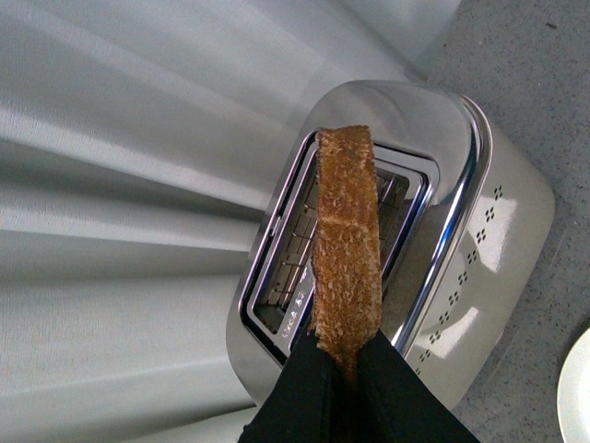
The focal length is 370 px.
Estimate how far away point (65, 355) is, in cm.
28.6
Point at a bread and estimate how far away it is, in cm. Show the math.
Location: (345, 258)
Edge pixels: (345, 380), (348, 127)
Size in the image = √((348 - 345)² + (380 - 127)²) = 253 px
True size ≈ 6.0 cm
Depth = focal length × true size / size in the image = 370 × 6.0 / 253 = 8.8 cm
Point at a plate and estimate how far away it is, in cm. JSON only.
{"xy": [574, 378], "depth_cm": 27.3}
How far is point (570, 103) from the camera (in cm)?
31.8
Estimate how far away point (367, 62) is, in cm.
39.2
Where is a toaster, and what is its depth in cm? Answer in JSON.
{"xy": [466, 205], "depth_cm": 19.4}
